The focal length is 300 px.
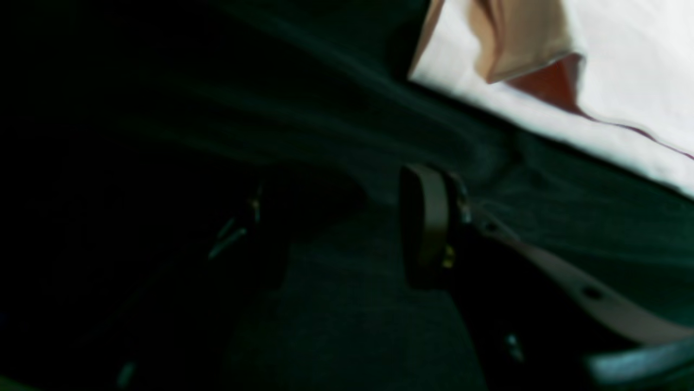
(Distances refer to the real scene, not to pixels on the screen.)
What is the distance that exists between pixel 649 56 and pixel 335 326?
0.24 meters

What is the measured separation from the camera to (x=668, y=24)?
6.67 inches

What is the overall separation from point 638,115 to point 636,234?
0.07 metres

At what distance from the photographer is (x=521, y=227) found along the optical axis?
16.0 cm

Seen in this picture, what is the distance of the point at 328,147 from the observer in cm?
15.6

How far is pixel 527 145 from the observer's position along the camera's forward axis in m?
0.16

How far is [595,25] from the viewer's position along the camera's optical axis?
167 mm

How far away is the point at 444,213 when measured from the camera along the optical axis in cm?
8.6

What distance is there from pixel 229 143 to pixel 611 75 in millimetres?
216

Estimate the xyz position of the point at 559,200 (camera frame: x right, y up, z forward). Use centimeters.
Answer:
(11.4, -0.1, 16.2)

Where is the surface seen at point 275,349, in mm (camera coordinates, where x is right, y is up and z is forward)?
(-40, -77, 151)

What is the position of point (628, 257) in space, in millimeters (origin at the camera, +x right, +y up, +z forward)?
(155, -33, 164)

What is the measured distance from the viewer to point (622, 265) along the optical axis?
6.43 inches

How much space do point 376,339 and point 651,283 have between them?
16.0 cm

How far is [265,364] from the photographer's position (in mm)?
150

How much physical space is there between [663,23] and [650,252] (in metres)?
0.14

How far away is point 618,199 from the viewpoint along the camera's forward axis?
0.542 ft

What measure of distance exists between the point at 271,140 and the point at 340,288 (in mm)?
85
